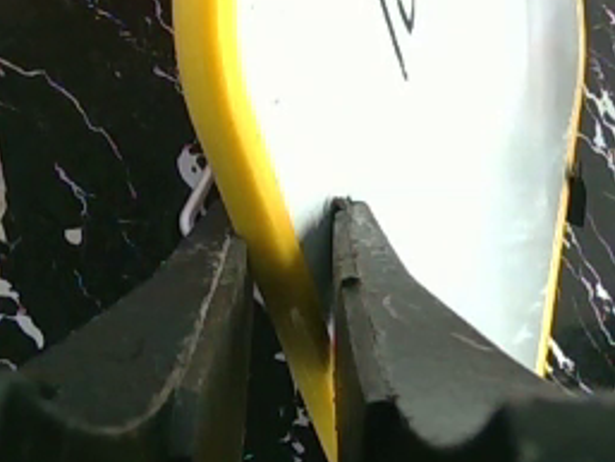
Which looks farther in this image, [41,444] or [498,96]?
[498,96]

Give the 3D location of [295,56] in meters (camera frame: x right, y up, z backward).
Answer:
(-0.002, 0.025, -0.131)

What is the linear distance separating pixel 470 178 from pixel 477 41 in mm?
37

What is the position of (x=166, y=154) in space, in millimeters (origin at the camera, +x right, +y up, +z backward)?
(-48, 26, -314)

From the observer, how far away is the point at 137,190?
11.84 inches

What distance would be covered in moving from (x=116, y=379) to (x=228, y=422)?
0.023 meters

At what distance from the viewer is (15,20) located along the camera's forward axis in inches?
11.44

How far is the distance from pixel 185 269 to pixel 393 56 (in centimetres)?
8.0

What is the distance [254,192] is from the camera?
0.121 metres

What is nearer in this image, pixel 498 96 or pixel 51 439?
pixel 51 439

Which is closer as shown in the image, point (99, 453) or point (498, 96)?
point (99, 453)

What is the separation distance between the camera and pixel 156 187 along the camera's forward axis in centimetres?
30.6

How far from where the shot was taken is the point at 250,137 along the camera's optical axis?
11.6 cm

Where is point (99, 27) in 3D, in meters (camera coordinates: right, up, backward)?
(-0.071, 0.070, -0.313)

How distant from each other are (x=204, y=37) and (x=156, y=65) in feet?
0.736

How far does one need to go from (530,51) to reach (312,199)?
0.210 metres

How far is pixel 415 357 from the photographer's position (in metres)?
0.087

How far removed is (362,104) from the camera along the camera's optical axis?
15.9 cm

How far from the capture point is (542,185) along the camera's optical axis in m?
0.352

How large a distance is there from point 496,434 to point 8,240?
0.243 m

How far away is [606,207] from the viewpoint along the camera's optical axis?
52.4cm
